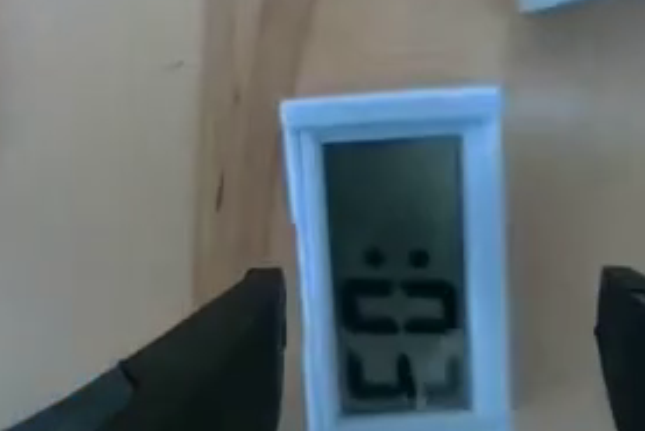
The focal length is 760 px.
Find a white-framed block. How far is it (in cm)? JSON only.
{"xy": [394, 161], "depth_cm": 11.8}
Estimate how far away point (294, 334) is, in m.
0.134
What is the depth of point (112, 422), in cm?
6.2
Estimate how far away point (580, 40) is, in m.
0.129
